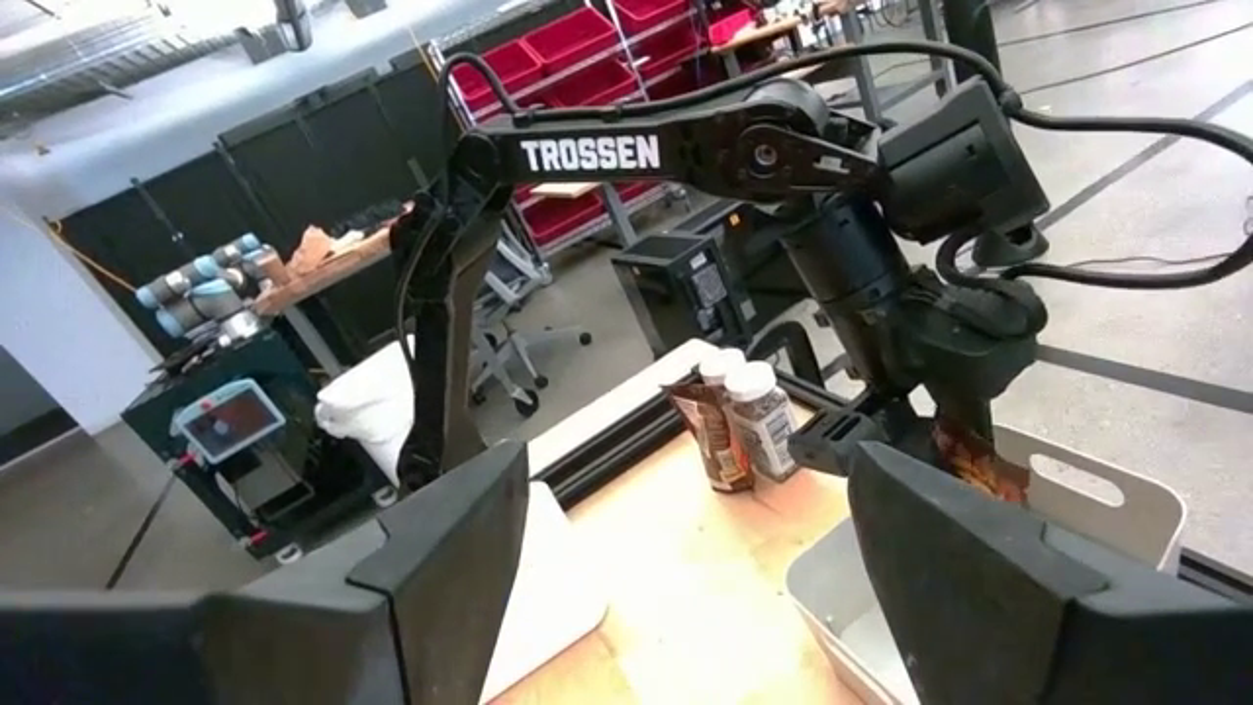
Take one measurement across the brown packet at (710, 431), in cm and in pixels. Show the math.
Physical size ≈ 11.6 cm
Opposite edges: (687, 384), (740, 490)
Size in pixels = sqrt((740 - 687)^2 + (490 - 384)^2) = 119 px
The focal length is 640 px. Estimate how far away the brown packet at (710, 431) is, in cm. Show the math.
Distance from the camera = focal length * physical size / size in pixels = 640 * 11.6 / 119 = 62.4 cm
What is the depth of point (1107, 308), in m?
1.88
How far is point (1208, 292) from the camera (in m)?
1.76
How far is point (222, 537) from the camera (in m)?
2.97
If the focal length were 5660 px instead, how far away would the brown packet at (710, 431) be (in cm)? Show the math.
Distance from the camera = focal length * physical size / size in pixels = 5660 * 11.6 / 119 = 551.7 cm
